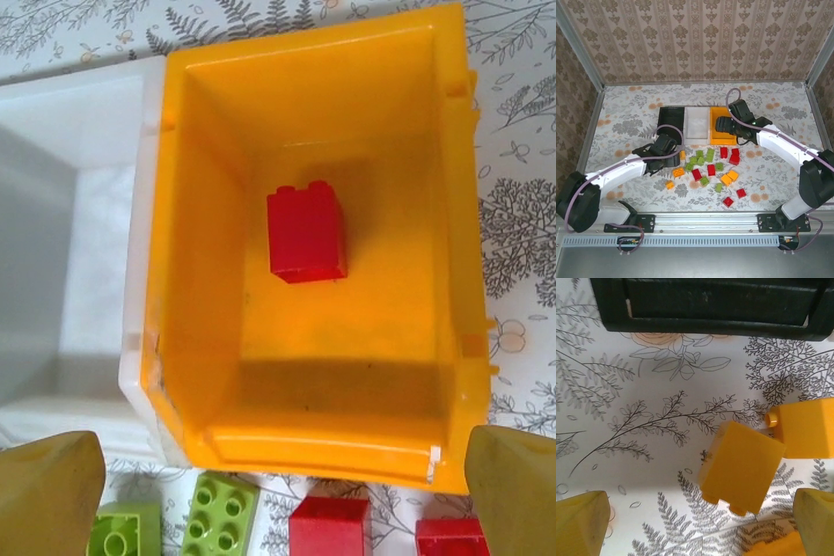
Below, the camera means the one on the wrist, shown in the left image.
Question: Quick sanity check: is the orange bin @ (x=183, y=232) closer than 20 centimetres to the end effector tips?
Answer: Yep

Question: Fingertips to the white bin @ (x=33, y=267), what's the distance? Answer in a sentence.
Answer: The Euclidean distance from the gripper fingertips to the white bin @ (x=33, y=267) is 22.3 centimetres.

